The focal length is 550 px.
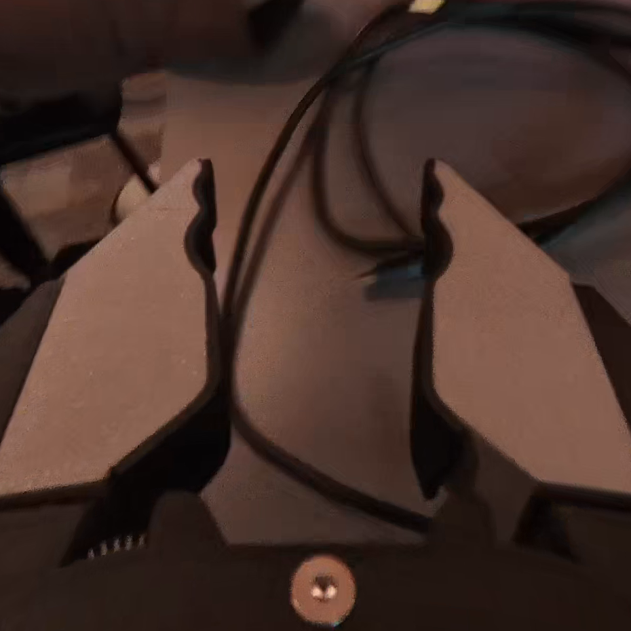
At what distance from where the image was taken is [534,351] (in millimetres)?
82

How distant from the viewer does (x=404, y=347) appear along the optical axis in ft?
0.643

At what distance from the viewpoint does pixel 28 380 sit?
0.077m

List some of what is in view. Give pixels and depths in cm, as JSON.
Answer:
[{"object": "plug", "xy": [396, 271], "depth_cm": 19.6}]

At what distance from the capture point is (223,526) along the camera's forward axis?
0.186m

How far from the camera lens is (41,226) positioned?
1.284 m

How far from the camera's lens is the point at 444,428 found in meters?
0.074

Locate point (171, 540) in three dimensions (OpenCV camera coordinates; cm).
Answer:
(-1.5, 2.2, 6.2)

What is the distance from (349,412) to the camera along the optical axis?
19.1 cm

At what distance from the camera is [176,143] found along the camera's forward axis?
26.1 cm
